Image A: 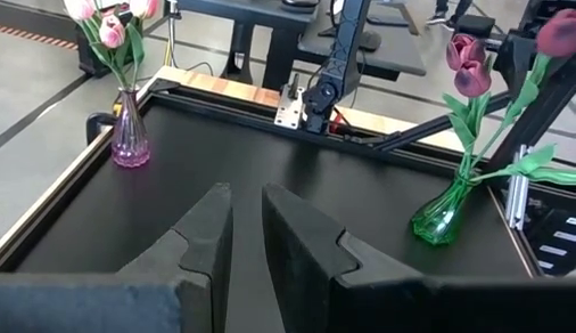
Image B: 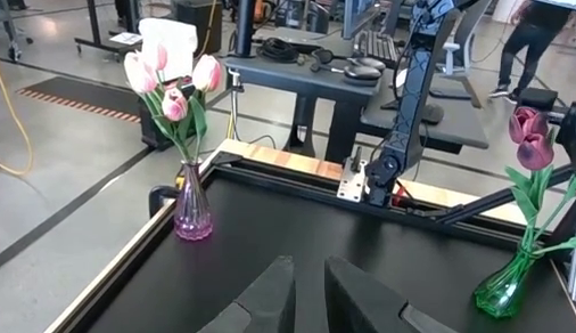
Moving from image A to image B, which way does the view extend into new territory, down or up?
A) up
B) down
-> A
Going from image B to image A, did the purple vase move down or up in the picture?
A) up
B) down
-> A
